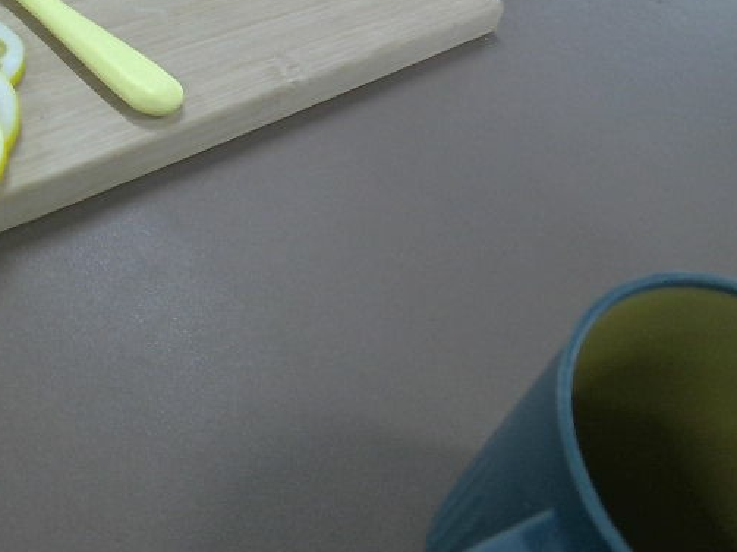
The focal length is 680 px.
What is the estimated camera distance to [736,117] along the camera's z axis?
382 millimetres

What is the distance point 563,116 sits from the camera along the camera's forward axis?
34.6cm

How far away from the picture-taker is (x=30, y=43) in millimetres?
264

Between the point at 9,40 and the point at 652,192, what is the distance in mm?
280

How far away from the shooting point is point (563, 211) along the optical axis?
301mm

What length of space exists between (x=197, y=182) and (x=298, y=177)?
40mm

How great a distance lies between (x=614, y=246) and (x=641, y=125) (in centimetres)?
9.7

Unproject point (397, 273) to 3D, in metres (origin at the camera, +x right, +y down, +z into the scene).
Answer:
(0.011, -0.001, 0.258)

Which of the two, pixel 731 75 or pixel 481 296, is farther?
pixel 731 75

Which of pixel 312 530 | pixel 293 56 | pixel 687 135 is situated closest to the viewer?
pixel 312 530

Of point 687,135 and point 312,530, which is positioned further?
point 687,135

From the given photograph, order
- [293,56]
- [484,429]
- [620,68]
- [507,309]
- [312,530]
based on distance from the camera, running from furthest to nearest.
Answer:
[620,68] → [293,56] → [507,309] → [484,429] → [312,530]

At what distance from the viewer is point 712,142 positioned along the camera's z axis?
36.1 centimetres

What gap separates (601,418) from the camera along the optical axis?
18.5 centimetres

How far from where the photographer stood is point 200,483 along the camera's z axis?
192mm

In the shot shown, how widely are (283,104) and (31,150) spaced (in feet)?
0.333

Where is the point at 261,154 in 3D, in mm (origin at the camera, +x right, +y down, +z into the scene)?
(-44, -50, 280)

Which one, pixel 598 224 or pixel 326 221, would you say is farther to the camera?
pixel 598 224

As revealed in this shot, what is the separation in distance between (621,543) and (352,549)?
10.3cm

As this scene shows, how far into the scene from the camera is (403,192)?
0.286 meters

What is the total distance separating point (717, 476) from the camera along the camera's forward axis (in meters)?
0.176

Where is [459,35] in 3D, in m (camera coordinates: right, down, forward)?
(0.046, -0.122, 0.355)

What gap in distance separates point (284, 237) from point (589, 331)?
0.145m
